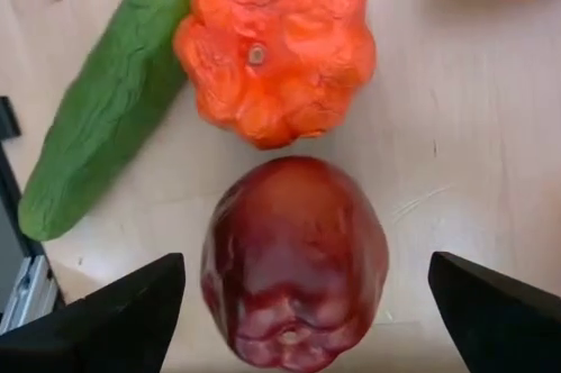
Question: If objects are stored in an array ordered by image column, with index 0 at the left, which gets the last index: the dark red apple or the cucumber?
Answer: the dark red apple

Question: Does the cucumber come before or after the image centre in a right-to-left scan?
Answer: after

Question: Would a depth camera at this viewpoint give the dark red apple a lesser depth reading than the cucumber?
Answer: yes

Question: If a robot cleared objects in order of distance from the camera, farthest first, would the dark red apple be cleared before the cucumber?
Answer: no

